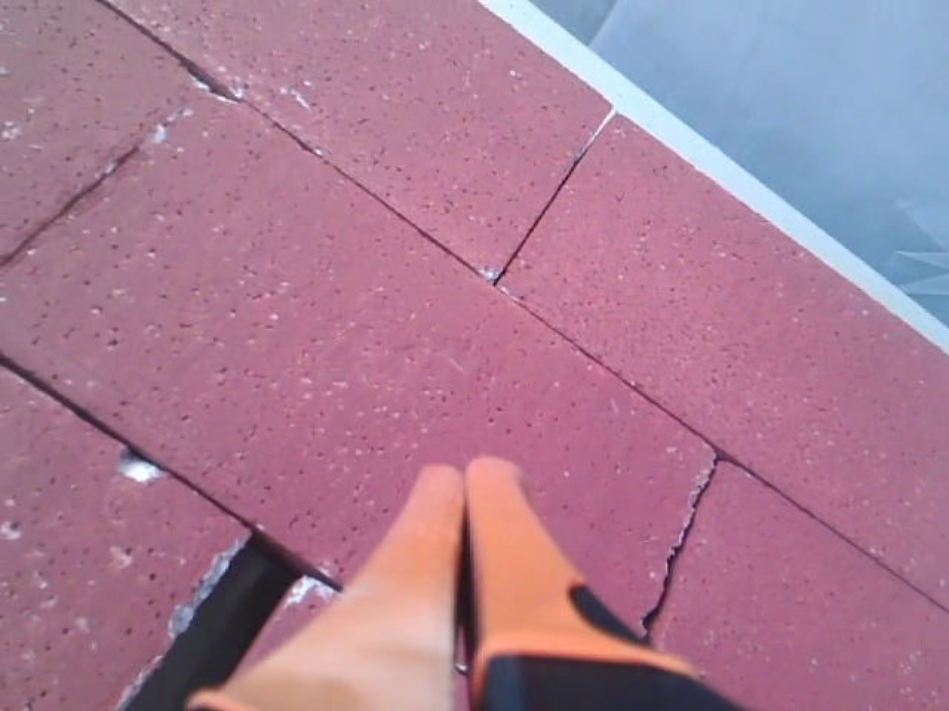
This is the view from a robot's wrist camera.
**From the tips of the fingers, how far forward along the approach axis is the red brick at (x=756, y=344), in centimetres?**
18.6

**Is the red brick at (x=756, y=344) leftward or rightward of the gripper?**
right

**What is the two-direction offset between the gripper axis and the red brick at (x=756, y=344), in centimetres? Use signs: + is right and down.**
(12.3, 4.5)

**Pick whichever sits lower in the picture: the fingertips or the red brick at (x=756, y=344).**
the fingertips

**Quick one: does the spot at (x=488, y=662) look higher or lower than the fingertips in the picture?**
lower

